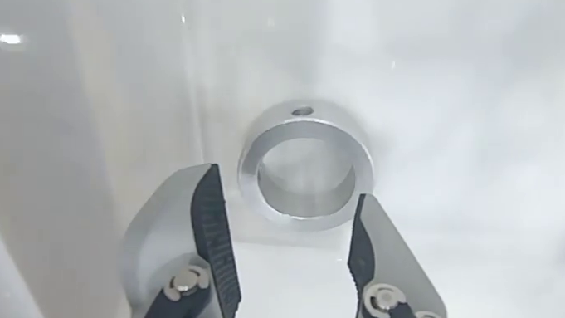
gripper aperture needed for the metal flanged bushing @ column 325, row 188 (cm)? No need to be exact. about 5 centimeters
Give me the depth of the metal flanged bushing @ column 325, row 188. Use cm. No need to be exact. about 17 centimeters
